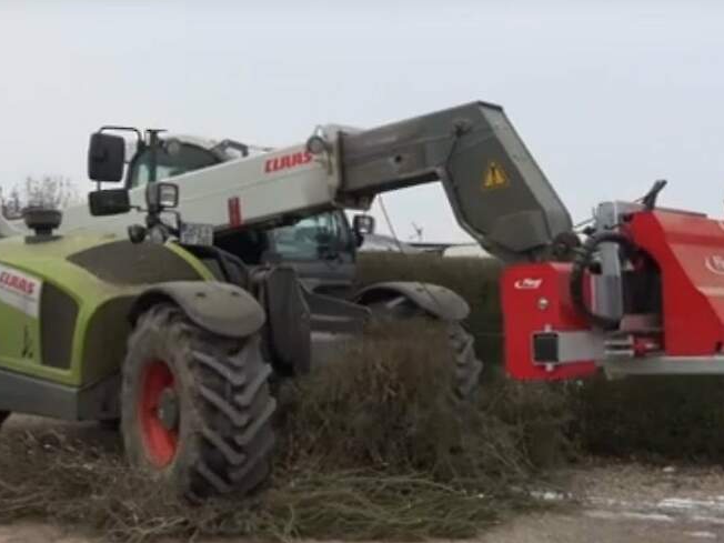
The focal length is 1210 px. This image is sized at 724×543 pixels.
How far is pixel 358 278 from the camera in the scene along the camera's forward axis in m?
10.8

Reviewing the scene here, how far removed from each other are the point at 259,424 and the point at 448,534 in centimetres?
119

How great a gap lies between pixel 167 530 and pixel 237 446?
55 cm

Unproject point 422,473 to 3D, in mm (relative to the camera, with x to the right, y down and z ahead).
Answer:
(354, 1185, 7103)

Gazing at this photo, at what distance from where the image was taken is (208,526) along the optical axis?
635 centimetres

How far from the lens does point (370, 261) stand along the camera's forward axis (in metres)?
12.0

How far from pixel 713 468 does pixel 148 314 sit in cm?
546

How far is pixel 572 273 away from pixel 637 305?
1.42 ft

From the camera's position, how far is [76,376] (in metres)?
7.54

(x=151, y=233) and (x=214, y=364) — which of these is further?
(x=151, y=233)

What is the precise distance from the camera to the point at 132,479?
6.67m

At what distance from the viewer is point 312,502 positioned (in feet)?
21.6

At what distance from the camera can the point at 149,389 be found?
23.3 feet

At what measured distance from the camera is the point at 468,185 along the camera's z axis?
23.4 ft

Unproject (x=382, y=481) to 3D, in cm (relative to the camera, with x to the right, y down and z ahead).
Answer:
(12, 119, 689)

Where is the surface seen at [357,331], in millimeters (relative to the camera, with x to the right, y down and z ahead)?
(-33, 399, 8088)

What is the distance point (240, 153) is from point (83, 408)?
265 cm

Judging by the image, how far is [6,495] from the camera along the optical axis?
22.7 ft

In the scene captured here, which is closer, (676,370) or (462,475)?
(676,370)

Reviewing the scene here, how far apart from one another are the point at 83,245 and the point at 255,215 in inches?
44.5

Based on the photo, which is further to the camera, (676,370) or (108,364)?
(108,364)
